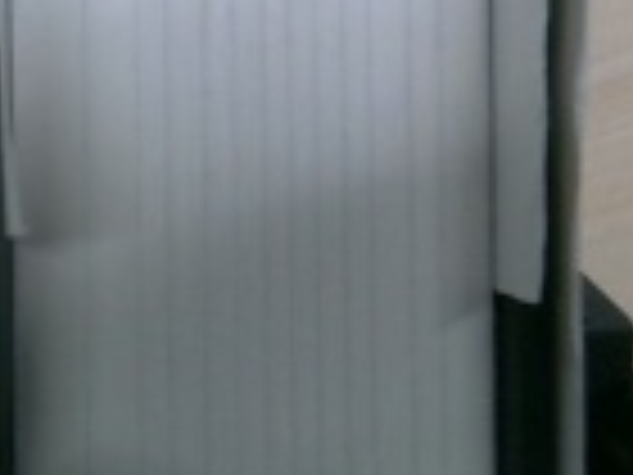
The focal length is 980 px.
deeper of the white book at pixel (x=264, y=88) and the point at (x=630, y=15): the point at (x=630, y=15)
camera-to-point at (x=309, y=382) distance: 75 millimeters
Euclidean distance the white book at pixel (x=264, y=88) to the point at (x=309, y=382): 22 millimeters
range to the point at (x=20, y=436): 71 millimeters
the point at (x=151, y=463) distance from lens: 73 millimeters
